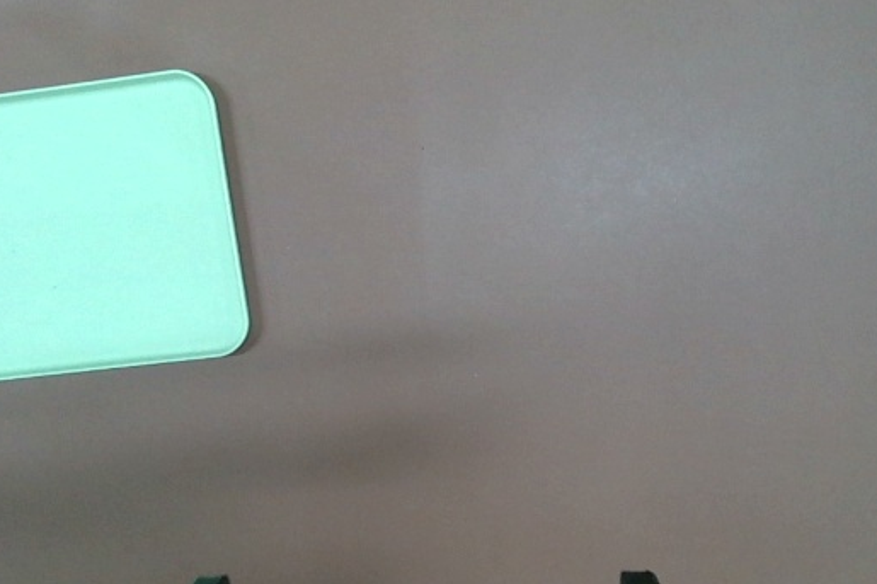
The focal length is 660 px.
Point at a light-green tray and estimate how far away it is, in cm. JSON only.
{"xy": [79, 229], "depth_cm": 62.4}
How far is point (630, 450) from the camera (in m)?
0.630
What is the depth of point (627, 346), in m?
0.614
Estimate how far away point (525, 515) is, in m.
0.646
